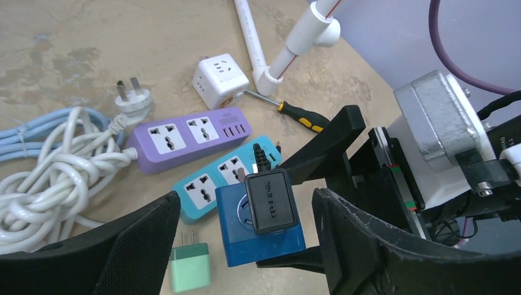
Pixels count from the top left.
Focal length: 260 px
- Should I tell a person facing the camera to turn to their left from the screwdriver near <315, 122> to find the adapter plug near <134, 101>?
A: no
B: yes
- A
- Which side should I shove the adapter plug near <134, 101> from, left or right, so it slides out of the frame across the closer side edge?
A: right
B: left
- A
- If a plate must go to the right of both the purple power strip near <174, 141> and the screwdriver near <315, 122> in the image, which one must it go beside, the screwdriver near <315, 122> or the purple power strip near <174, 141>?
A: the purple power strip
B: the screwdriver
- B
- If a marble started at the purple power strip near <174, 141> and rolled straight toward the left edge of the photo, would it cross the photo's centre line?
A: yes
B: no
- B
- Imagine walking toward the camera from a point far beyond both objects along its line of sight. Which would you reach first, the adapter plug near <134, 101> or the screwdriver near <315, 122>?
A: the screwdriver
B: the adapter plug
- A
